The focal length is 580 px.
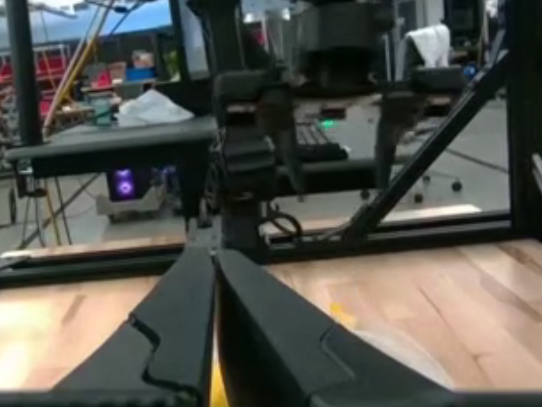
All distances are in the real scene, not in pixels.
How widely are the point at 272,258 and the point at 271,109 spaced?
403mm

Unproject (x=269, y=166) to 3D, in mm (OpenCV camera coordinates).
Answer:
(-5, -47, 734)

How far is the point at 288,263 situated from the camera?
83.2cm

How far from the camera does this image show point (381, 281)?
752mm

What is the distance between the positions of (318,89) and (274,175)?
0.989ft

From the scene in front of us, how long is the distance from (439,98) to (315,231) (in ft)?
1.437

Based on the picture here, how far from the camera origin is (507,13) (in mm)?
776

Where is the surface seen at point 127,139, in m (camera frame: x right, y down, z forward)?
(-0.317, -0.140, 1.232)

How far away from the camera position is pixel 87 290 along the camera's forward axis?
0.767 m

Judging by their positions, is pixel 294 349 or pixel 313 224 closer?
pixel 294 349

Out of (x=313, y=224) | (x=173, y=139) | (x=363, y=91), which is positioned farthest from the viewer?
(x=173, y=139)

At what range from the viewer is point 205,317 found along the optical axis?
77 mm

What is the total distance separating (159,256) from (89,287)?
0.376 ft

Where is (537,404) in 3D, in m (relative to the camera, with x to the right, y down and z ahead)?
(0.016, 0.012, 0.039)

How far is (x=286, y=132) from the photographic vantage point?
1.517 feet

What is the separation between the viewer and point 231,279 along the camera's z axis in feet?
0.299

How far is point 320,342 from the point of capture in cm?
7.2

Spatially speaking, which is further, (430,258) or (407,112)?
(430,258)

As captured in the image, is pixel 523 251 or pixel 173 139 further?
pixel 173 139

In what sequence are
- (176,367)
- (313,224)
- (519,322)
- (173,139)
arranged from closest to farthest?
1. (176,367)
2. (519,322)
3. (313,224)
4. (173,139)

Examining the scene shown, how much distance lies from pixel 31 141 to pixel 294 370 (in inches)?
49.09

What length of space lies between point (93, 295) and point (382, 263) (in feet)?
1.264

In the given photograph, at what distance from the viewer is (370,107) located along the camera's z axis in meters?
0.485
